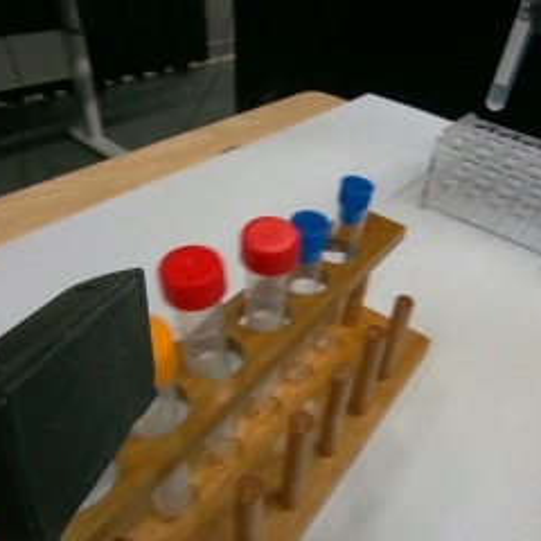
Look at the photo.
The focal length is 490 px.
Input: Look at the blue cap at (309, 219): is the wooden test-tube rack at (122, 519) to its left or its right in the photo? Return JSON.
Output: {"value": "left"}
Input: For the red cap at (192, 269) to end up at the blue cap at (309, 219), does it shift right or left? Return JSON.
Output: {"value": "right"}
Input: Is the red cap at (192, 269) broader than 46 millimetres? Return JSON.
Output: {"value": false}
Input: In image coordinates, must the blue cap at (309, 219) move up or down to reach the wooden test-tube rack at (122, 519)? Return JSON.
Output: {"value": "down"}
Input: The wooden test-tube rack at (122, 519) is the goal: which vertical direction on screen gets the red cap at (192, 269) there? Return JSON.
Output: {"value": "down"}
